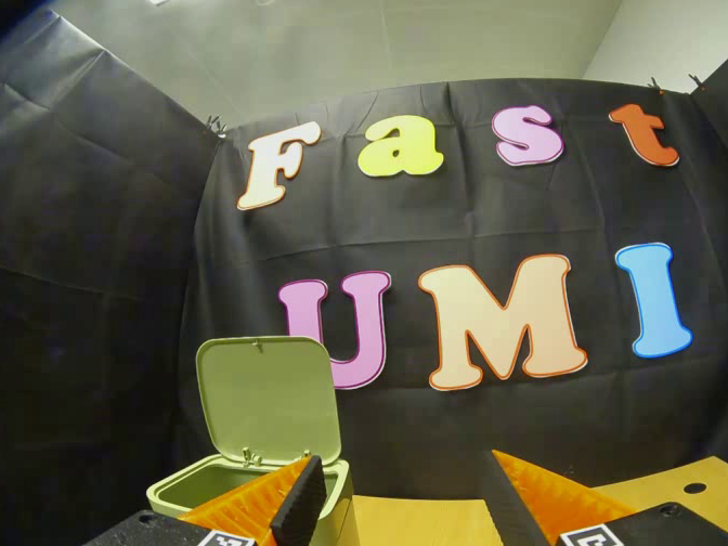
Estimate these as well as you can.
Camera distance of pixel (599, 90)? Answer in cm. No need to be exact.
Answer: approx. 71 cm
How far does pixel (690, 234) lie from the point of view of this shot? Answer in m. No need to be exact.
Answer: approx. 0.55 m
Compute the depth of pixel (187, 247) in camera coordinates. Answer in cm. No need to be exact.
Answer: approx. 95 cm
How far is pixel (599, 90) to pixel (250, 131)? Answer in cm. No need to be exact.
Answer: approx. 113 cm
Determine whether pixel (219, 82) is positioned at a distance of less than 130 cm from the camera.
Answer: no
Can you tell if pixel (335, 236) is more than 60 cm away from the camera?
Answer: yes
